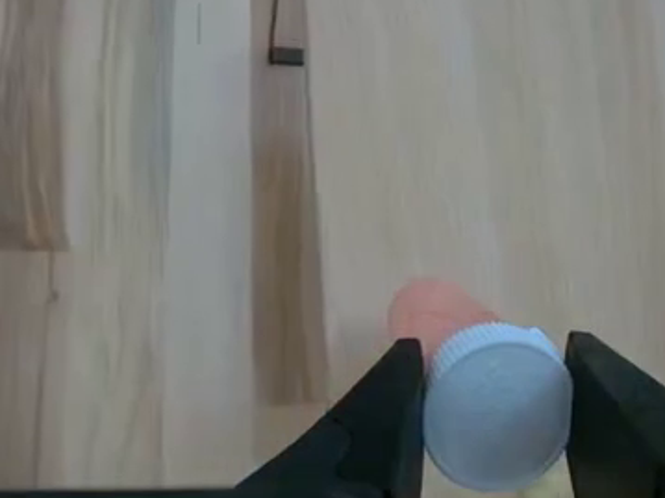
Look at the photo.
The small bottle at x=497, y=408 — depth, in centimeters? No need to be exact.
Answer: 9 centimeters, roughly.
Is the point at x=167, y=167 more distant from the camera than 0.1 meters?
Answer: Yep.
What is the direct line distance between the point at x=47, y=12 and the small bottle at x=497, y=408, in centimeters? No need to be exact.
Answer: Just about 37 centimeters.
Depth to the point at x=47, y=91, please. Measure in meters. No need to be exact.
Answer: 0.35 meters.
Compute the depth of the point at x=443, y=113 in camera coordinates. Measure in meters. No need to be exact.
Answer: I'd say 0.22 meters.
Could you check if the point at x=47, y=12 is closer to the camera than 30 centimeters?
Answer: Nope.
